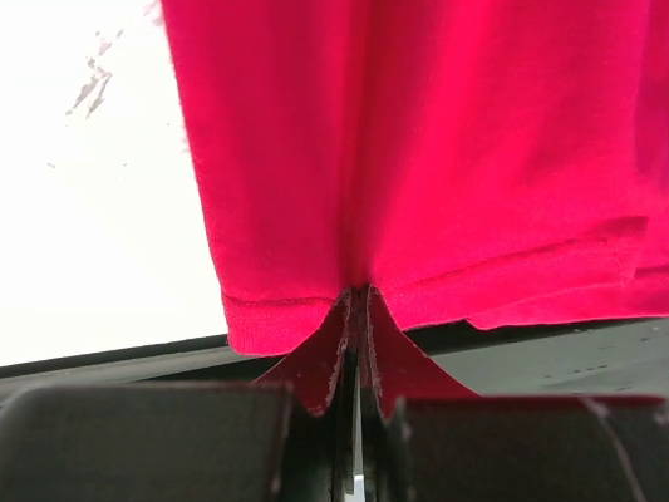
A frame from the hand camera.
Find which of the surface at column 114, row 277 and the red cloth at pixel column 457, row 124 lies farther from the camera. the surface at column 114, row 277
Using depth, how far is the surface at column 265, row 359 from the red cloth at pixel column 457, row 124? 125 millimeters
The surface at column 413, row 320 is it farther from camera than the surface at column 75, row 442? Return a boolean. true
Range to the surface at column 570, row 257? 162 millimeters
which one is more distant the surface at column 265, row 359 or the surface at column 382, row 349 the surface at column 265, row 359
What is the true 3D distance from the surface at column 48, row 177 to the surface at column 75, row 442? 113 millimeters
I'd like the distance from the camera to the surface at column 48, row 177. 127 millimeters
